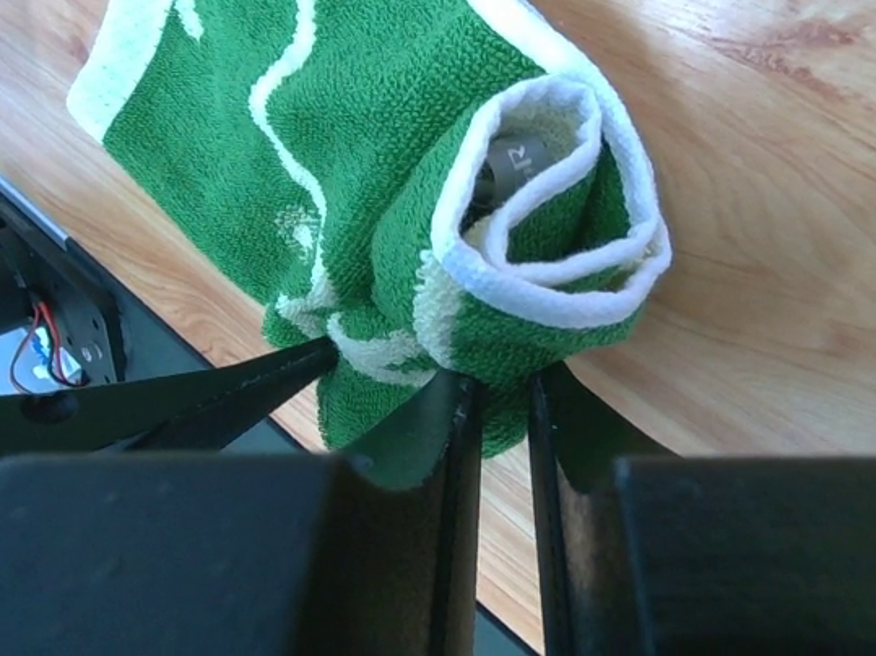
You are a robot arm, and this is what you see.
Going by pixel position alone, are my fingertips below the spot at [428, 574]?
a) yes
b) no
b)
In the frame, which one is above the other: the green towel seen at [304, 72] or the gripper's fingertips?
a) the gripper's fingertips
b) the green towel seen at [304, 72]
b)
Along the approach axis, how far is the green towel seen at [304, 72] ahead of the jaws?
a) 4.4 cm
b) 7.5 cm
a)
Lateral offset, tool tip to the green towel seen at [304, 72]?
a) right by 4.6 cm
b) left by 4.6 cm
b)
